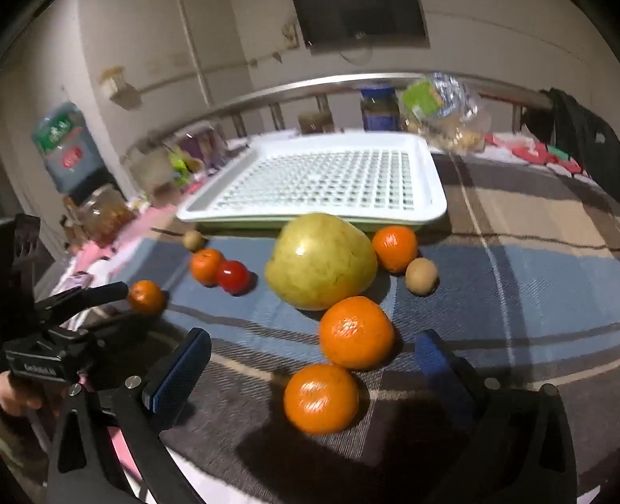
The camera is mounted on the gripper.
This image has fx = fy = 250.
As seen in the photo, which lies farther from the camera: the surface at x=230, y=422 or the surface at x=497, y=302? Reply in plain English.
I'd go with the surface at x=497, y=302.
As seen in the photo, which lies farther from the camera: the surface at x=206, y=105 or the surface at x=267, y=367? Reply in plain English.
I'd go with the surface at x=206, y=105.
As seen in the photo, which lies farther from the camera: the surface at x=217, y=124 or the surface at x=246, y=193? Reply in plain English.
I'd go with the surface at x=217, y=124.
